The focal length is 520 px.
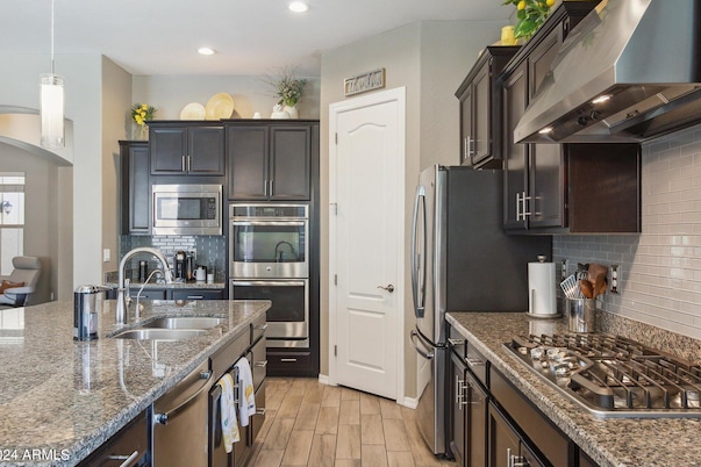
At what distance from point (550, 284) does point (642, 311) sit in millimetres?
663

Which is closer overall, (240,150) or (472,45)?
(472,45)

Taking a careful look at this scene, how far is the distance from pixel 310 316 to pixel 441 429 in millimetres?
2101

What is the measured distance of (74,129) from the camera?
4899mm

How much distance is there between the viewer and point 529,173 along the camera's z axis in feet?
8.45

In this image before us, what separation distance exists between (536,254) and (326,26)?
8.01 ft

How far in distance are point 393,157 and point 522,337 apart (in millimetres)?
2220

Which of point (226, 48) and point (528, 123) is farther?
point (226, 48)

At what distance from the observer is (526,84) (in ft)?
8.39

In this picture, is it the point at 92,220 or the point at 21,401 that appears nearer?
the point at 21,401

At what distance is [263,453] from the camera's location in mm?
3197

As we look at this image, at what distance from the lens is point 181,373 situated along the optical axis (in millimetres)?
1709

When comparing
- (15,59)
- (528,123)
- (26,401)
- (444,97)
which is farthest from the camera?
(15,59)

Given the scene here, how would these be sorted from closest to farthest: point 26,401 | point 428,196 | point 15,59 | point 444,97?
1. point 26,401
2. point 428,196
3. point 444,97
4. point 15,59

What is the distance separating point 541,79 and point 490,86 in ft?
2.06

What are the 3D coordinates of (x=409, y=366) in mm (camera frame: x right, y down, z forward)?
(459, 1030, 4061)

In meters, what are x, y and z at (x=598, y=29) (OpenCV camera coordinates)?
(0.76, -0.63, 1.60)

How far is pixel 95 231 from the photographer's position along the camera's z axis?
4.90m

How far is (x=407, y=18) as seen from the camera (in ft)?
13.0

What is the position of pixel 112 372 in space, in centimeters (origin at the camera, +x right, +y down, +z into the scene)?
(-73, 43, 162)

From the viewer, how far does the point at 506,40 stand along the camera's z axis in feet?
9.96

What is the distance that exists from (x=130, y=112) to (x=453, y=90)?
3.40m

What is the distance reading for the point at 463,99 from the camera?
363 centimetres
